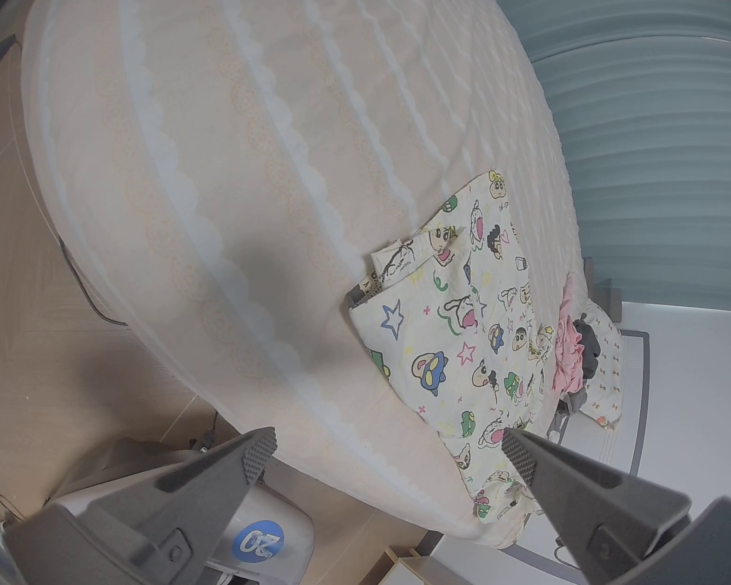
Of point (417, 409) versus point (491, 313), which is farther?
point (491, 313)

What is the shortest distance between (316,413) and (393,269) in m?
0.118

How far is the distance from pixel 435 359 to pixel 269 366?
148 millimetres

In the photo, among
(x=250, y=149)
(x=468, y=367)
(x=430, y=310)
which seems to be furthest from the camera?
(x=468, y=367)

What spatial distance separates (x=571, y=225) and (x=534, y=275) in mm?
692

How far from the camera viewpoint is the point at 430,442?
23.4cm

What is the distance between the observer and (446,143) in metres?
0.248

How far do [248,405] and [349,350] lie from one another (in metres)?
0.081

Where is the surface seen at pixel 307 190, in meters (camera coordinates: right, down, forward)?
(-0.039, -0.068, 0.156)

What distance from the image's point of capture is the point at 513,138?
0.398m

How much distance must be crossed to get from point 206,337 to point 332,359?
83 mm

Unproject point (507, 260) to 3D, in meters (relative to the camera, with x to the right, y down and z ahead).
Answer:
(0.212, -0.052, 0.326)

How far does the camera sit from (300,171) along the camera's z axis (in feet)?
0.498

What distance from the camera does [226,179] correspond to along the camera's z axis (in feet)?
0.411

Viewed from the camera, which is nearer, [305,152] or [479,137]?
[305,152]

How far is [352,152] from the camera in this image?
0.580 ft

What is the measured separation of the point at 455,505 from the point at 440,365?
0.956 ft

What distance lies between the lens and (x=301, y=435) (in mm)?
162

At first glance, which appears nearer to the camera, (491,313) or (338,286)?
(338,286)

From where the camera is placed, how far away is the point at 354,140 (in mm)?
178

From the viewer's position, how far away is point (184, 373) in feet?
0.418

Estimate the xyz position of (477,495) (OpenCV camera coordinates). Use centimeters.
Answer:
(19.6, 36.3, 31.4)

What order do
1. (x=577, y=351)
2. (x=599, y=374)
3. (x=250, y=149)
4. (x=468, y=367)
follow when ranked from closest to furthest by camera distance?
(x=250, y=149) < (x=468, y=367) < (x=577, y=351) < (x=599, y=374)
